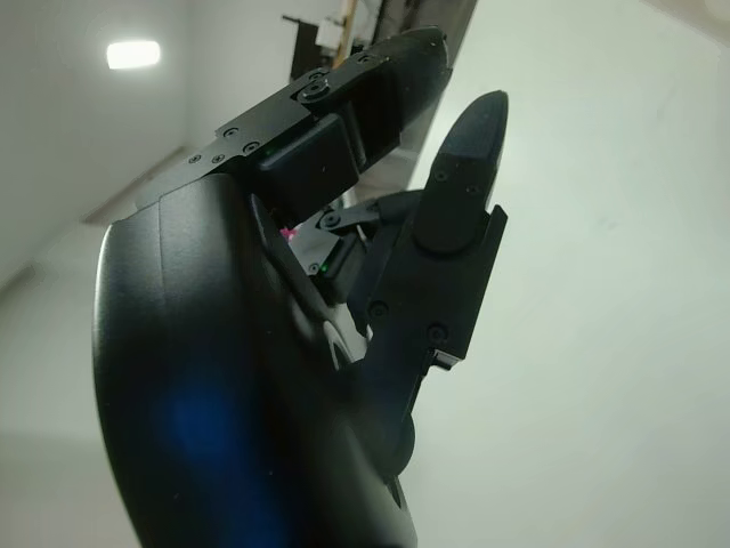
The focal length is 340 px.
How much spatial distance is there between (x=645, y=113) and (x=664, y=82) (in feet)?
0.073

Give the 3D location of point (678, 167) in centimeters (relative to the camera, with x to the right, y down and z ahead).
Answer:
(21.8, -6.6, 22.5)

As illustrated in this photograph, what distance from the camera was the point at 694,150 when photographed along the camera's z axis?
216 mm

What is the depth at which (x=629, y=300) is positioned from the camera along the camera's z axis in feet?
0.826

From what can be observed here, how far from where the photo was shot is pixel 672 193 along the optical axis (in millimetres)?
228

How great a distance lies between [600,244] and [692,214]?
66 mm

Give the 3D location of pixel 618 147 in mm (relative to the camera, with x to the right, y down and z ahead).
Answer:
(209, -93, 268)

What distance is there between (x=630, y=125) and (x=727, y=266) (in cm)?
12.7

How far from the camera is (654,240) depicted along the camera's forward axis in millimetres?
238

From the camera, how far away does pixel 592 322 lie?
0.280 m

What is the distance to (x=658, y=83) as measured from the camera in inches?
9.47

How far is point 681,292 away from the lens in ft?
0.721

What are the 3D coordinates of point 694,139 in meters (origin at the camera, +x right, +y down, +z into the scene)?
(0.222, -0.082, 0.216)

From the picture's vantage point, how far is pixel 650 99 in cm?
24.6

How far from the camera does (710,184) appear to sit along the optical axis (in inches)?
8.16

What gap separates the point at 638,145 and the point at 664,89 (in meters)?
0.040
